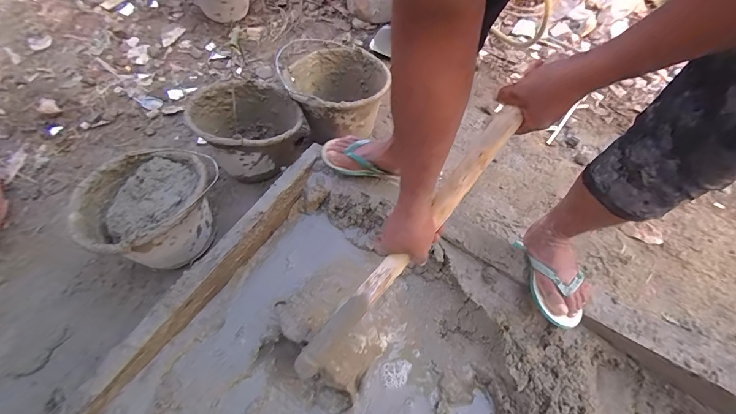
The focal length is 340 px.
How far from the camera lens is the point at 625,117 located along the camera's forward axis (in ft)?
3.870

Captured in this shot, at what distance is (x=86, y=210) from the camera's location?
2.641 feet

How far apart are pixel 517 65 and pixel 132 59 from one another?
1.496m

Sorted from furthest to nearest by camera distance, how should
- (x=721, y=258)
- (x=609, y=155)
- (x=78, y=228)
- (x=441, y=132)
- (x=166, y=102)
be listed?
(x=166, y=102) → (x=721, y=258) → (x=78, y=228) → (x=609, y=155) → (x=441, y=132)

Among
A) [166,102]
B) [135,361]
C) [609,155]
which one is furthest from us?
[166,102]

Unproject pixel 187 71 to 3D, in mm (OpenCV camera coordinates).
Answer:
(-688, -517, 1314)

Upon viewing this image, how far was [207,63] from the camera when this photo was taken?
52.82 inches

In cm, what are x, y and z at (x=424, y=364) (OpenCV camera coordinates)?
(12.5, 35.0, 76.4)

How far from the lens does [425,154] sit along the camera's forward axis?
42.0 cm

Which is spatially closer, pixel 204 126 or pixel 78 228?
pixel 78 228

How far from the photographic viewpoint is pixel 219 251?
2.600ft

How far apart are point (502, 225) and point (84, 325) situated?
1109 mm

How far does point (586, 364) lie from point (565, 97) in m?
0.607

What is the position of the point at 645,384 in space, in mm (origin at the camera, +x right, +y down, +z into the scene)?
(611, 391, 758)

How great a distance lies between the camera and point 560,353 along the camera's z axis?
732 mm

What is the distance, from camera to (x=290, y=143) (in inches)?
44.62

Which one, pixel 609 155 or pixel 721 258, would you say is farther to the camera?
pixel 721 258

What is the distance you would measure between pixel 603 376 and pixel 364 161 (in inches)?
29.08

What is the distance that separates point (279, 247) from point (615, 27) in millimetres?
1584

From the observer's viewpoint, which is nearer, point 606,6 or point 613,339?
point 613,339

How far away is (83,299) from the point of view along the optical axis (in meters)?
0.870

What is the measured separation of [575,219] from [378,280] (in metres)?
0.428

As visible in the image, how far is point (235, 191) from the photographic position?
103.5cm
